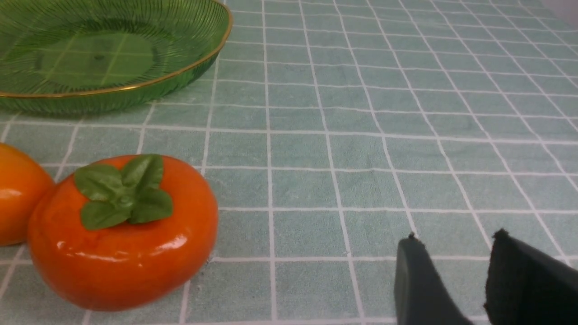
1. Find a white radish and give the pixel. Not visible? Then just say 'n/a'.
n/a
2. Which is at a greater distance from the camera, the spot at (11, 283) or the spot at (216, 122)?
The spot at (216, 122)
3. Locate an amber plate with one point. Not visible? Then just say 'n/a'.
n/a
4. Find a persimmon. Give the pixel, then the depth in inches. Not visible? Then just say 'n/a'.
(122, 235), 7 in
